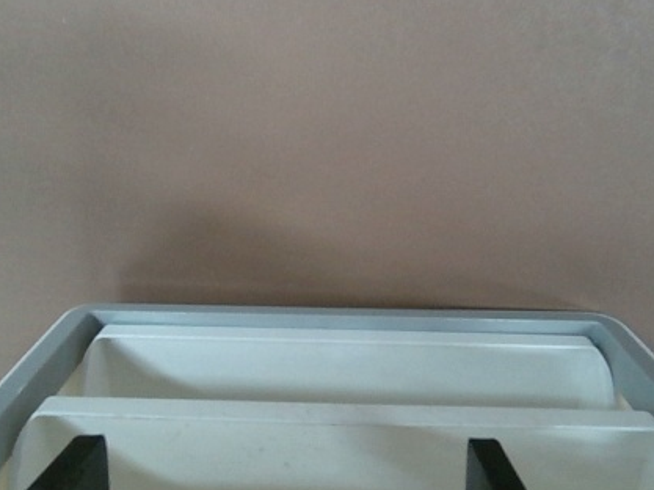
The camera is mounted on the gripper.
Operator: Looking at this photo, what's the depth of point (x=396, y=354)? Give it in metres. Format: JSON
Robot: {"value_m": 0.305}
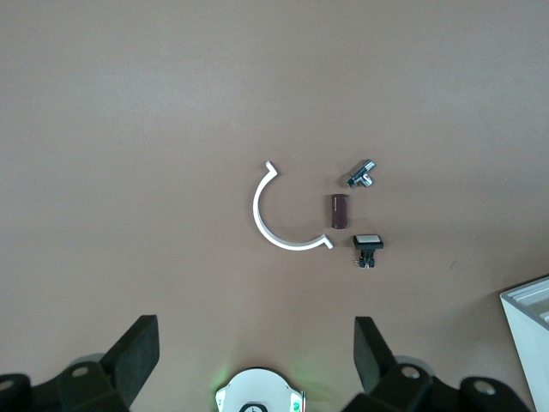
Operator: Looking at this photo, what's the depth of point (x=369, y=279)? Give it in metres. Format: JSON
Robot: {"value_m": 0.662}
